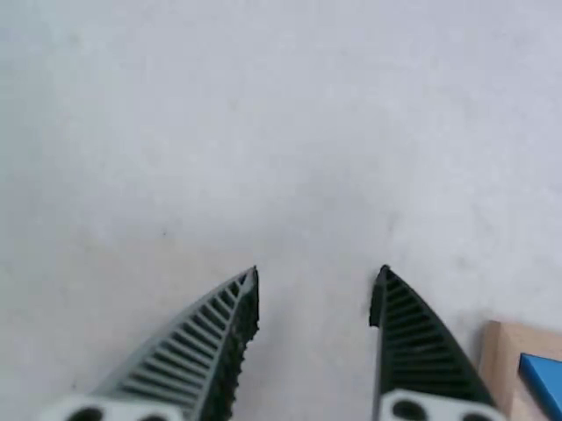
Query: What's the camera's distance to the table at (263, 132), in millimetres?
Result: It's roughly 162 millimetres from the lens.
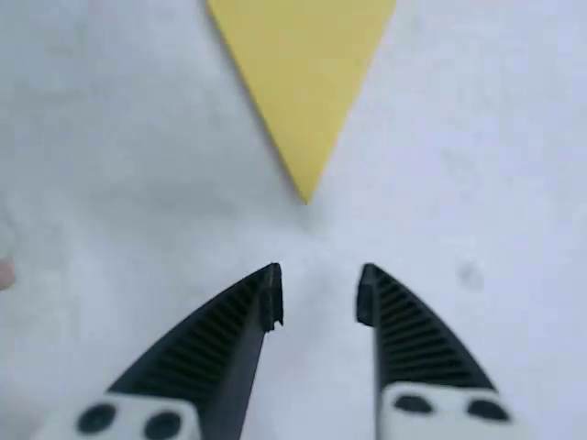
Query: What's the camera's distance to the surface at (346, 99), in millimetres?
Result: It's roughly 122 millimetres from the lens.
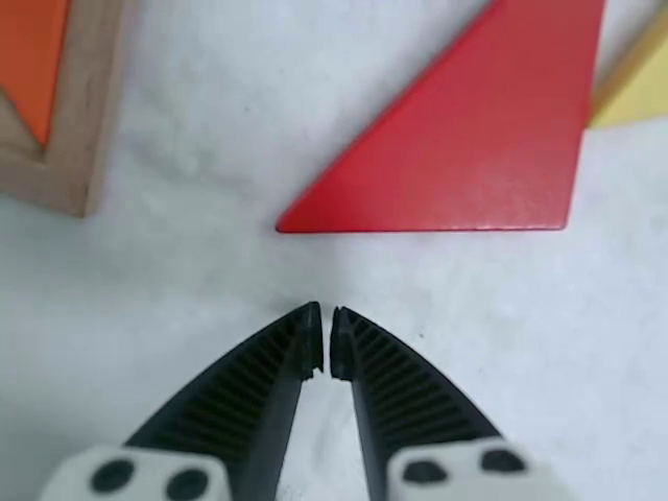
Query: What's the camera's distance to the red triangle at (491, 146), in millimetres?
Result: It's roughly 108 millimetres from the lens.
